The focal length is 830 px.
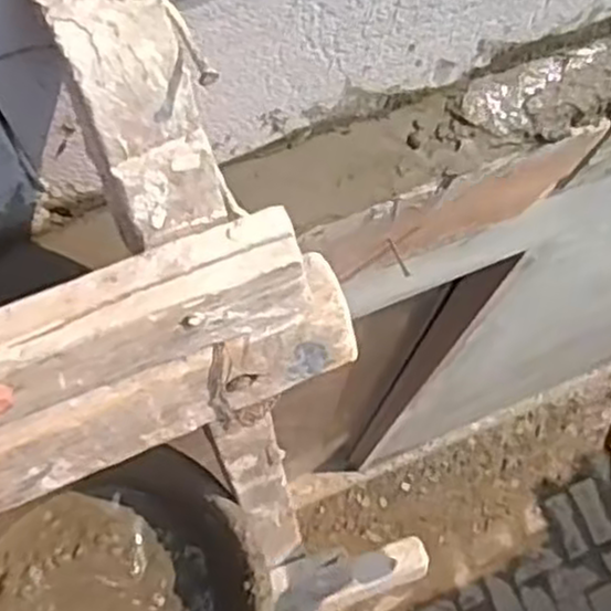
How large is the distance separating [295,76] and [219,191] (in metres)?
0.134

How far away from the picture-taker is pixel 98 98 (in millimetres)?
295

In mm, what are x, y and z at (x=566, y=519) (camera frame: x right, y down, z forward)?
(839, 680, 2765)

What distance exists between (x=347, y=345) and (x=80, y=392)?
0.129m

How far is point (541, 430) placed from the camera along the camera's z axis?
9.290ft

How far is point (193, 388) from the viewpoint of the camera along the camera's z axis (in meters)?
0.387

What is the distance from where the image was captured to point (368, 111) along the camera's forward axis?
0.522 metres

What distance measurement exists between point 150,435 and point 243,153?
7.35 inches

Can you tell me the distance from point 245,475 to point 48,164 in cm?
25.8

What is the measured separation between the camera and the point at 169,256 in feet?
1.140

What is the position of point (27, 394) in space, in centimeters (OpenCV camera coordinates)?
(-11.7, 3.6, 35.2)

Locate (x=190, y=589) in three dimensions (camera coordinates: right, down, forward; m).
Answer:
(-0.090, 0.218, 0.668)

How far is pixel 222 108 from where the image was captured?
45.0 cm

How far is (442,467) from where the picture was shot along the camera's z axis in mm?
2795

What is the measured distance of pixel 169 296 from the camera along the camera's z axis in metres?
0.341

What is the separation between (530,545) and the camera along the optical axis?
8.973ft
